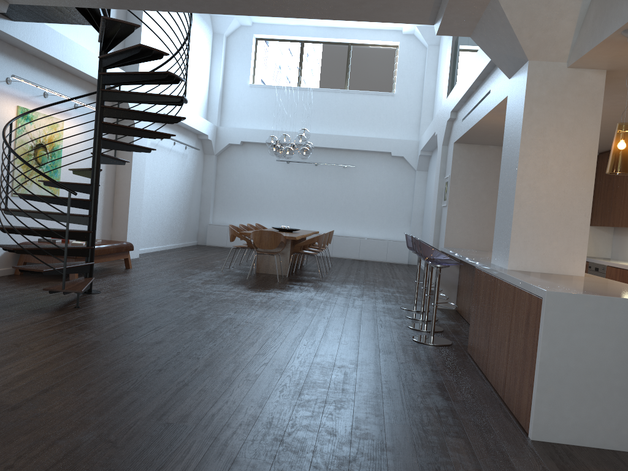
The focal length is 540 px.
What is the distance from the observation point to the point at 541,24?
4.11m

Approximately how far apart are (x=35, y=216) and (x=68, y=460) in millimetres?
4622

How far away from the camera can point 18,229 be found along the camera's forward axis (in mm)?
5969

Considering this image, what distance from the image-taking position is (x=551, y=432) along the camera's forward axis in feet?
10.1

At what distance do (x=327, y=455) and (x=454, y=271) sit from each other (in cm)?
528

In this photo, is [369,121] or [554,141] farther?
[369,121]

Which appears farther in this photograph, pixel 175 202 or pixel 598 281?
pixel 175 202

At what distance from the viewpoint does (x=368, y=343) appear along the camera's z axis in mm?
5145

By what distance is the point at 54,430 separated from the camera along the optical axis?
270cm

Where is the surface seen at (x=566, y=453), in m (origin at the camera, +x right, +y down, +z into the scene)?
(1.38, 1.19, 2.96)

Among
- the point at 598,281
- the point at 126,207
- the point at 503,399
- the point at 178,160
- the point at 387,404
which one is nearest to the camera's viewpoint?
the point at 387,404

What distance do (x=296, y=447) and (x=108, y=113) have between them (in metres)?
5.07

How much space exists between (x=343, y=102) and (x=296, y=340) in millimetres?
11163

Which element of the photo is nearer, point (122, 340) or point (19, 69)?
point (122, 340)

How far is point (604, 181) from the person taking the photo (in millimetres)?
8252

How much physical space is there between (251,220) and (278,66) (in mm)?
4487

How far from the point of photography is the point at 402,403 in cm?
354

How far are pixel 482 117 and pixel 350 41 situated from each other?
9595mm

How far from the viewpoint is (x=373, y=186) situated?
15115 mm

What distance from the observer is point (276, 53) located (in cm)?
1561

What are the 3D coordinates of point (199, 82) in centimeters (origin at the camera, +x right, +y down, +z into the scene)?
(-301, -403, 1434)

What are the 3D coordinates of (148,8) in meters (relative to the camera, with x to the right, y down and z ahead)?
(-1.58, -2.17, 5.18)

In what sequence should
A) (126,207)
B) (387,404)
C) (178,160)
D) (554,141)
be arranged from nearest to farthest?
(387,404), (554,141), (126,207), (178,160)
